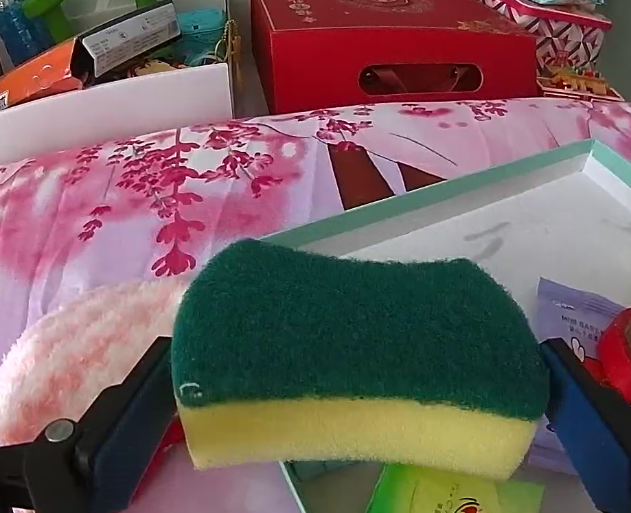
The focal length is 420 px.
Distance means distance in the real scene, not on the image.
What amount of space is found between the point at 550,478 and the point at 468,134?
0.26m

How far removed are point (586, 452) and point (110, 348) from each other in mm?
148

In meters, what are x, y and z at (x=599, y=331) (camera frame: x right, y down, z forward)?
(0.141, 0.041, 0.175)

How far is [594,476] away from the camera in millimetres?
65

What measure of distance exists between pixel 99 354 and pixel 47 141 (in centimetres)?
28.8

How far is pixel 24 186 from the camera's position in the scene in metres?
0.28

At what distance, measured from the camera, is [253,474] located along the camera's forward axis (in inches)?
6.20

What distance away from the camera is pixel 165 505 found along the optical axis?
5.74 inches

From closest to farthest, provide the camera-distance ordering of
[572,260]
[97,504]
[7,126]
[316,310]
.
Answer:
[97,504] → [316,310] → [572,260] → [7,126]

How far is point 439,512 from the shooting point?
0.12 meters

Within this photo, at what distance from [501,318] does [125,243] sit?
0.715ft

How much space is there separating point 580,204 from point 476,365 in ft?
0.75

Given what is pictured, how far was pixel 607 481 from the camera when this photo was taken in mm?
60

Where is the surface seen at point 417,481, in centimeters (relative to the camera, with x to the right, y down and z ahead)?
(3.4, 8.1, 13.3)

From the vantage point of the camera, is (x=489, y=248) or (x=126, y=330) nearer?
(x=126, y=330)

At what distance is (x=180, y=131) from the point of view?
0.33 metres

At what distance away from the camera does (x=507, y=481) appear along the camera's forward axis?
0.13 meters

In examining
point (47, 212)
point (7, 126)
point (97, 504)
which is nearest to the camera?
point (97, 504)

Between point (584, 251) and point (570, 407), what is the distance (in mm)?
189

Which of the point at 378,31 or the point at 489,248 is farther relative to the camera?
the point at 378,31

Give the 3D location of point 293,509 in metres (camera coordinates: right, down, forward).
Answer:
(-0.011, 0.102, 0.148)

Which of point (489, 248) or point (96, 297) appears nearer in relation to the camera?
point (96, 297)

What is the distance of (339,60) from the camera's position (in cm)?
39.2
